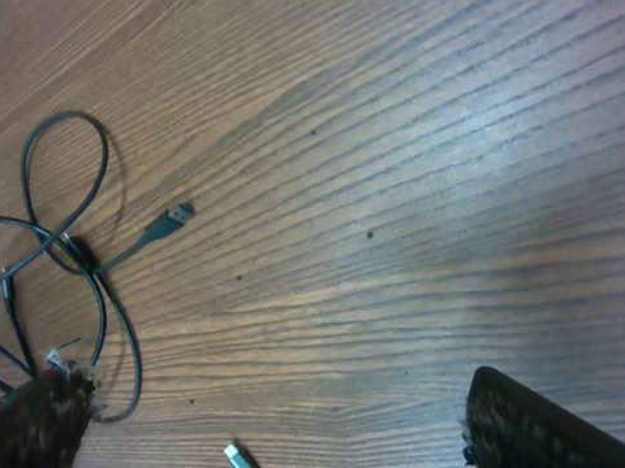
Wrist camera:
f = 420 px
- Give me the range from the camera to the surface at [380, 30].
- 22.5cm.
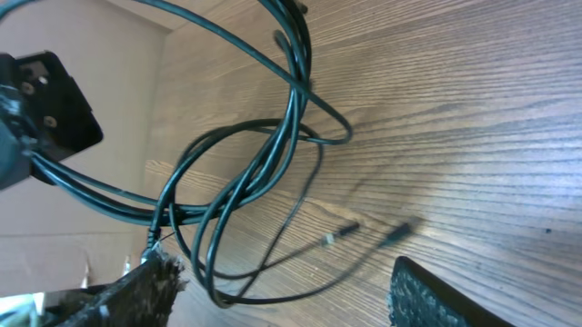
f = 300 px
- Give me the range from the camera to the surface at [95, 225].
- 81.9cm.
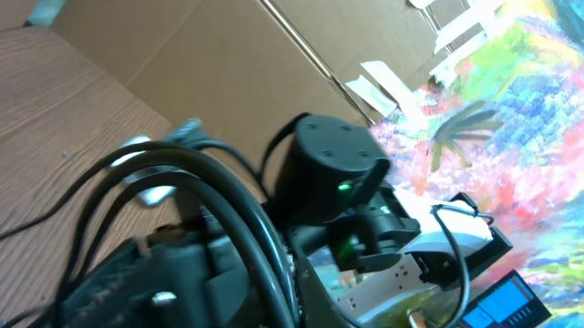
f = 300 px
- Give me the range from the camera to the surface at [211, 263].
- 15.7cm.
